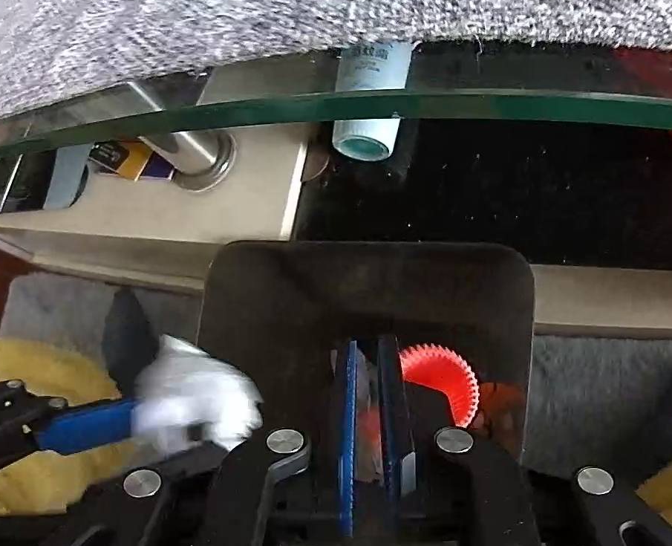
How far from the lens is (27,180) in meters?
0.381

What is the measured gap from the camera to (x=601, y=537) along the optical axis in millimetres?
51

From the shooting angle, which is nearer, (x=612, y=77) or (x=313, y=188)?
(x=612, y=77)

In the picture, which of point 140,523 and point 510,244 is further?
point 510,244

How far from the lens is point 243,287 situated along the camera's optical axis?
10.67 inches

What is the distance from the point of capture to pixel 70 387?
0.380m

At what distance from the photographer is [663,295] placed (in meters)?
0.328

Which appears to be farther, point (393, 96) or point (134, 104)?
point (134, 104)

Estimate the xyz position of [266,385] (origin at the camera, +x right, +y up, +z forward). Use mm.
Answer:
(-39, -64, 251)

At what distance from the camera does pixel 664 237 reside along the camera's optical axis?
8.60 inches

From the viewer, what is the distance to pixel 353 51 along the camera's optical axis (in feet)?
0.322

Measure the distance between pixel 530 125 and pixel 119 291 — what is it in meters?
0.561

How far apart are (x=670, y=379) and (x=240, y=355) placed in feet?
1.300

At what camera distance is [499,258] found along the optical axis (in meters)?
0.222

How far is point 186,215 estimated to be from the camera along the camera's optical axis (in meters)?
0.312

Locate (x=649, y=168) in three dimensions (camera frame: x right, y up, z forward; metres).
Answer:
(0.193, 0.062, 0.228)

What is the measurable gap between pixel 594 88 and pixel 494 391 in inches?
6.32

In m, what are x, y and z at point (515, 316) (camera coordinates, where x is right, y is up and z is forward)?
(0.088, -0.022, 0.212)

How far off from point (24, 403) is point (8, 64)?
170 mm

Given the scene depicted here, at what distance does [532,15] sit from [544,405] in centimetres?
39.5

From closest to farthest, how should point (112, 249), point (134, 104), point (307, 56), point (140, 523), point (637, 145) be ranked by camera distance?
point (140, 523), point (307, 56), point (134, 104), point (637, 145), point (112, 249)

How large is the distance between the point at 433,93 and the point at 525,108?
21 millimetres

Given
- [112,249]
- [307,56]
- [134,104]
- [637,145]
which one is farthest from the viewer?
[112,249]
